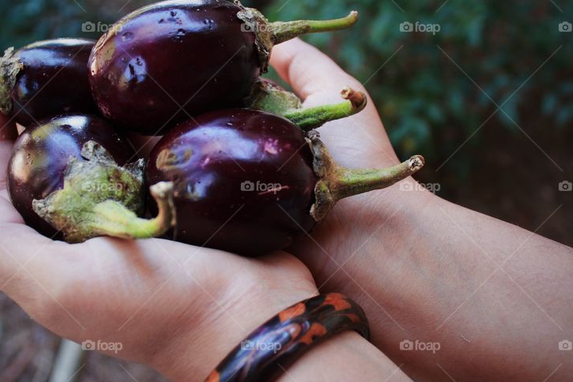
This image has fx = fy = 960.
Taking its longest dimension, the purple eggplant located at [255, 180] measures about 100 mm.
Measured across, the purple eggplant located at [255, 180] comes to 52 mm.
